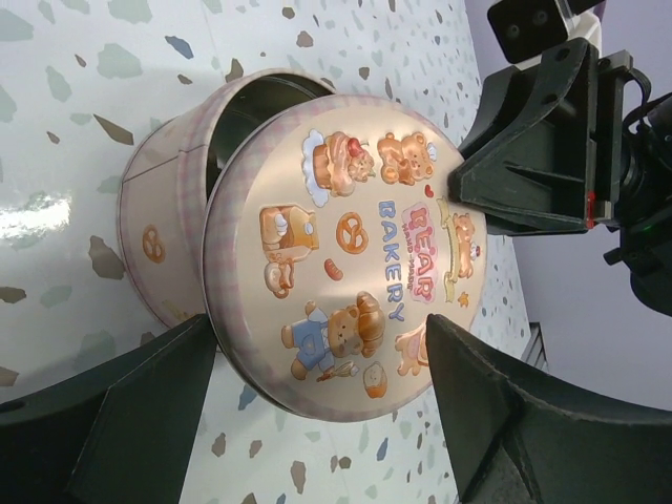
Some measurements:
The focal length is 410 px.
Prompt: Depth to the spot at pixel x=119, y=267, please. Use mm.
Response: The spot at pixel x=119, y=267 appears at a camera distance of 179 mm.

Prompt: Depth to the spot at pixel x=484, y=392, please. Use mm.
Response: The spot at pixel x=484, y=392 appears at a camera distance of 91 mm.

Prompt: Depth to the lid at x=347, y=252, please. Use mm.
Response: The lid at x=347, y=252 appears at a camera distance of 152 mm.

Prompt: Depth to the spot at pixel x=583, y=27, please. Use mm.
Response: The spot at pixel x=583, y=27 appears at a camera distance of 239 mm.

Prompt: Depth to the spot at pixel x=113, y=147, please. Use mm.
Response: The spot at pixel x=113, y=147 appears at a camera distance of 182 mm.

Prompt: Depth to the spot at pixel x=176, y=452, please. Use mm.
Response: The spot at pixel x=176, y=452 appears at a camera distance of 110 mm.

